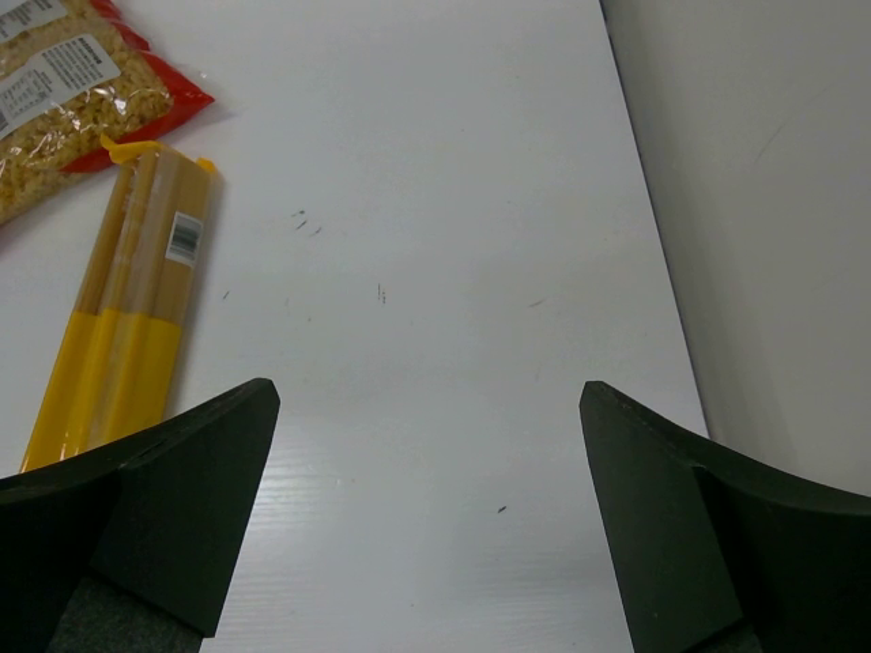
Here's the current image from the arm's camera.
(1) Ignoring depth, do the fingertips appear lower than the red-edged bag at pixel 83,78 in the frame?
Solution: Yep.
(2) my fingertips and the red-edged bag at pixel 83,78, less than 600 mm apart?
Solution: Yep.
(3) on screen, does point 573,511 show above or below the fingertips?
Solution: Below.
